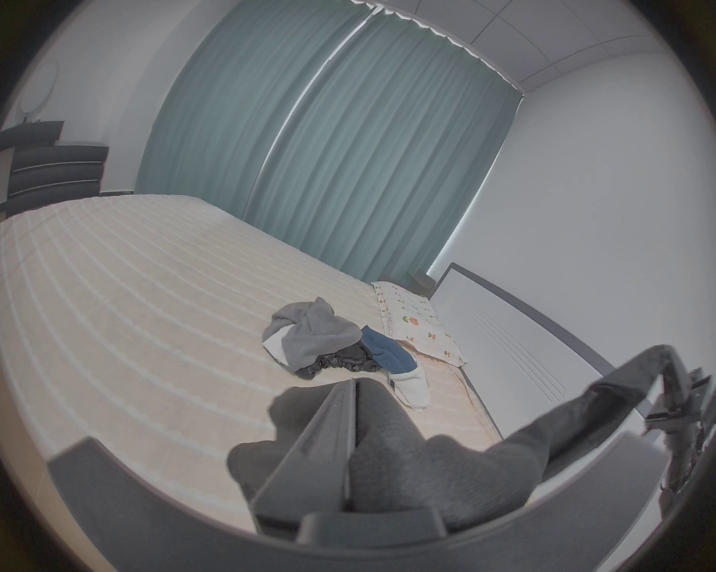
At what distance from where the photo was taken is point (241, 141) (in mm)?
1246

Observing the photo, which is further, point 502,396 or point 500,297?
point 500,297

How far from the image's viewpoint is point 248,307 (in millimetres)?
537

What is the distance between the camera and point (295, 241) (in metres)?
1.58

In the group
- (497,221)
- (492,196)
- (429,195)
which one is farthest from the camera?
(429,195)

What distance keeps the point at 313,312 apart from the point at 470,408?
0.70 meters

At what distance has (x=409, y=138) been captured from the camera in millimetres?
1292

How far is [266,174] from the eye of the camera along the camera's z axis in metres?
1.37

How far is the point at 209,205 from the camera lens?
1.14 metres

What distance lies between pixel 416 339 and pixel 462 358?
11.43 inches

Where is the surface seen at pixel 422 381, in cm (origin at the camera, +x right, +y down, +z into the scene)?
(18.9, 27.8, 50.6)

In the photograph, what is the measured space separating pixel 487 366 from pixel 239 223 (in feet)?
5.33

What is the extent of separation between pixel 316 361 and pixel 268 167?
5.220ft

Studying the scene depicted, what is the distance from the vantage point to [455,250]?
142.8cm

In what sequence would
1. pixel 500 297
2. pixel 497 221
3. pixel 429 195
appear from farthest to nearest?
pixel 429 195 > pixel 497 221 > pixel 500 297

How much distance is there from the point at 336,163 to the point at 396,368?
4.867 ft

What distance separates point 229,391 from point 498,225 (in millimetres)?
1502

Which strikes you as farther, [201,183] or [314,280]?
[201,183]

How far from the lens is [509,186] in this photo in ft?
3.44

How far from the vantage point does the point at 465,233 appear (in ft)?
4.54

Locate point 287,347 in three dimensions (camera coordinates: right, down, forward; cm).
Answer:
(-15.6, 14.0, 41.1)

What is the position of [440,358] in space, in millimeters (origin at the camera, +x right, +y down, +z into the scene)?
(392, 342, 833)

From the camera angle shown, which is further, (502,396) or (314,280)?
(314,280)
